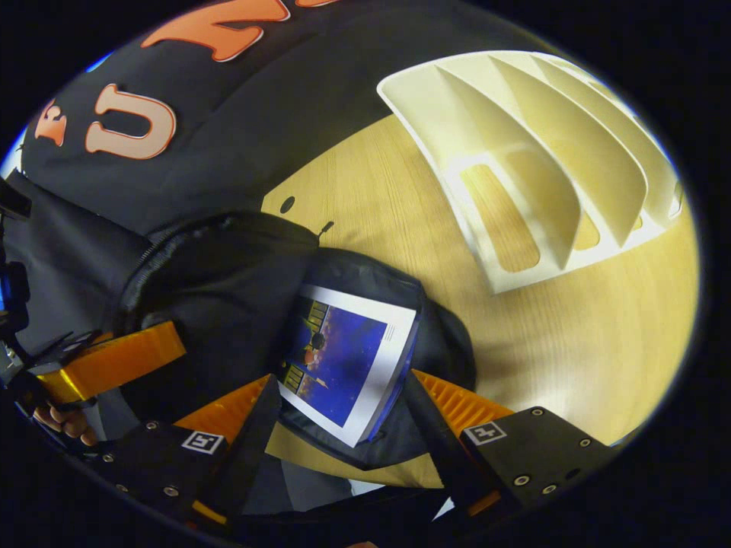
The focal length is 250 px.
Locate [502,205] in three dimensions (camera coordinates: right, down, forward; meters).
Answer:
(0.167, -0.092, 0.251)

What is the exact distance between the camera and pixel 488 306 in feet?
0.733

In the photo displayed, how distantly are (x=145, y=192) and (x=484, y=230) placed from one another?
909 millimetres

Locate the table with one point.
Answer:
[574, 342]

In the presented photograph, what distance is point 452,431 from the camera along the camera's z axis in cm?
7.6

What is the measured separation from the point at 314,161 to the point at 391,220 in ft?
1.303

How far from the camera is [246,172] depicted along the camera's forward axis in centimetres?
58.3

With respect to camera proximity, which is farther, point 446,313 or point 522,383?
point 446,313

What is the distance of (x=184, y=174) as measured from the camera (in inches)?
20.12

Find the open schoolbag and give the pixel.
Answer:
(224, 282)

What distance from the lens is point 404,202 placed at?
1.145 ft

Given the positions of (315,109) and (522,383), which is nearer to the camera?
(522,383)

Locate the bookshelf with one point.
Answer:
(528,144)

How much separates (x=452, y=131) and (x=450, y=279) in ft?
0.721

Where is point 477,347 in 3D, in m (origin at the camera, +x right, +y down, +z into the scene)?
(0.111, 0.079, 0.213)

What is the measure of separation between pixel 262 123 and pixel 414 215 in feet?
1.429

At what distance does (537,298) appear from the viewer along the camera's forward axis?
194 millimetres

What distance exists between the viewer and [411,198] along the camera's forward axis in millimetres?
345

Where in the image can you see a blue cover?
(345, 351)

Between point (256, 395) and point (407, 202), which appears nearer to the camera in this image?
point (256, 395)

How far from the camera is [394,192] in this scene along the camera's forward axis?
14.61 inches
